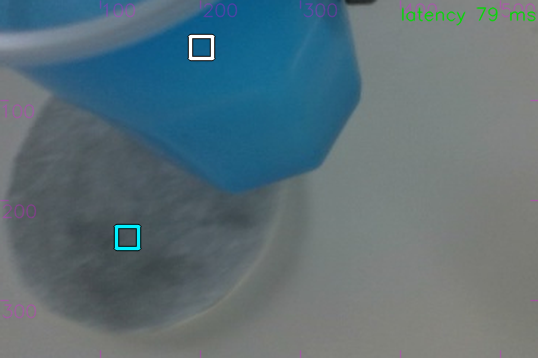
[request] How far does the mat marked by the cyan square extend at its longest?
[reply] I'd guess 8.9 cm.
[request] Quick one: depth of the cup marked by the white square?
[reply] Close to 17.3 cm.
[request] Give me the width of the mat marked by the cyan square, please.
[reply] 6.3 cm or so.
